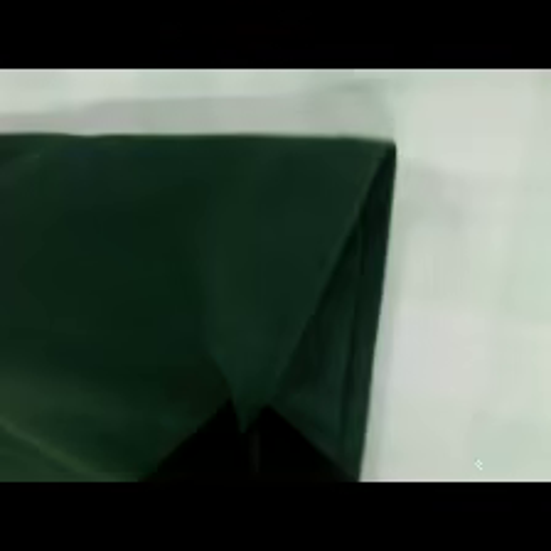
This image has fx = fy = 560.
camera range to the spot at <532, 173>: 0.20 m
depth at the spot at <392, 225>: 0.23 m
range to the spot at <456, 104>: 0.20 m
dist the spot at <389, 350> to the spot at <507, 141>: 0.10 m
